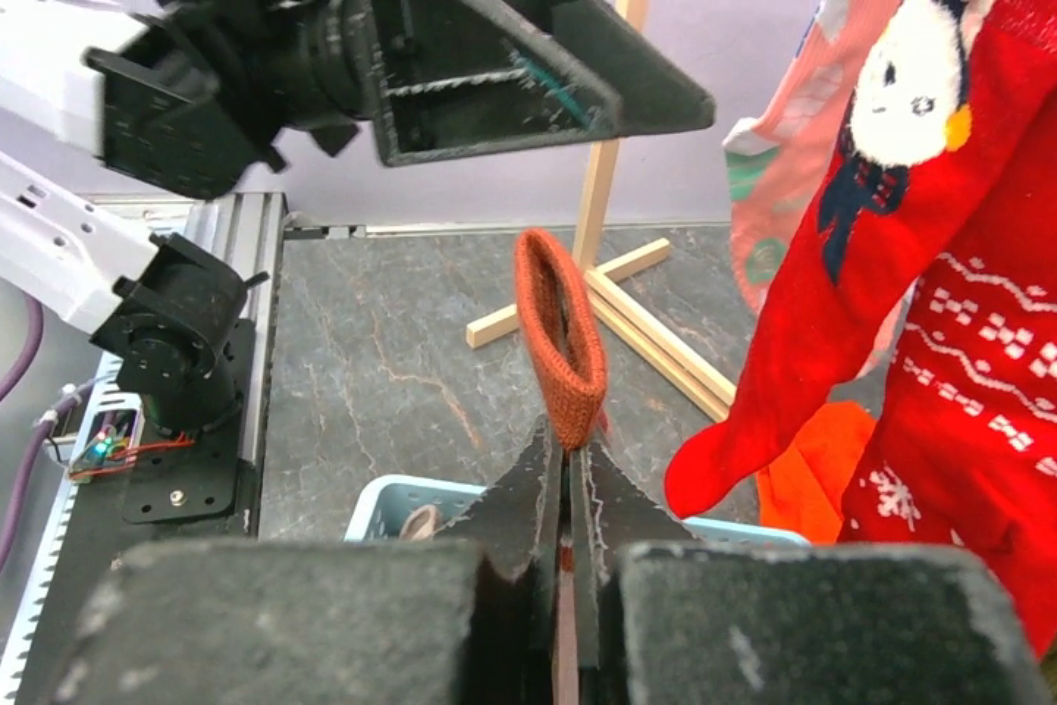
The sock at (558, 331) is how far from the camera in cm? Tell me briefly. Somewhere near 13.0 cm.
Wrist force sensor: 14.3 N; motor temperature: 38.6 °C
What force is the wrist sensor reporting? The wrist sensor is reporting a force of 14.3 N.
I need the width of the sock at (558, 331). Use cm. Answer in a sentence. I'd put it at 1.4 cm.
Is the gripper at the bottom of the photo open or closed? Closed
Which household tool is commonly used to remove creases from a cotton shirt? A clothes iron
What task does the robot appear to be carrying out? Sorting or hanging socks
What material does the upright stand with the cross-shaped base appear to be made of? Light-coloured wood
